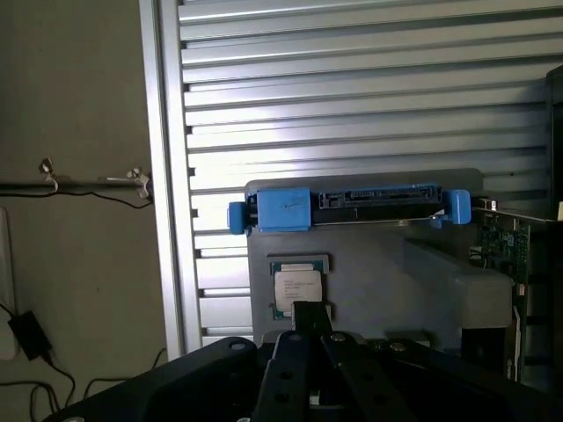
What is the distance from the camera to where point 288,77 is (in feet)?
1.055

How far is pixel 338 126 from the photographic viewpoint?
0.321 m

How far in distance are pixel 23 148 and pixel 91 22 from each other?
49.4cm

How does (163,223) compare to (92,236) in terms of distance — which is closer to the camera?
(163,223)

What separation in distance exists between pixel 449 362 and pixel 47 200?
1.417 meters

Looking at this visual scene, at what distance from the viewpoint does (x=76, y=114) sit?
1.168 m

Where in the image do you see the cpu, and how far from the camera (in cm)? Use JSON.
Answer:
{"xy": [298, 288], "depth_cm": 31.1}

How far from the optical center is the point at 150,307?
120.0cm

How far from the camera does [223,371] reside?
0.095 meters

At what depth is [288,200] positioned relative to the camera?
16.8 cm

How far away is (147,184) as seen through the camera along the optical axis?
824 mm

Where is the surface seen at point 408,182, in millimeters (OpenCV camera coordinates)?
(117, -30, 317)

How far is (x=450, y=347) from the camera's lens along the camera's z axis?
0.318 m

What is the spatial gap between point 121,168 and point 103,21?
0.487 m

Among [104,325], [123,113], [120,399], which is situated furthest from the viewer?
[104,325]

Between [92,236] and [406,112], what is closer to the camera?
[406,112]

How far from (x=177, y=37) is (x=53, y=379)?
142.1 centimetres

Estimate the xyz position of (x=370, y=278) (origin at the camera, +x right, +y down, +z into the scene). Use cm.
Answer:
(8.3, 5.9, 32.2)
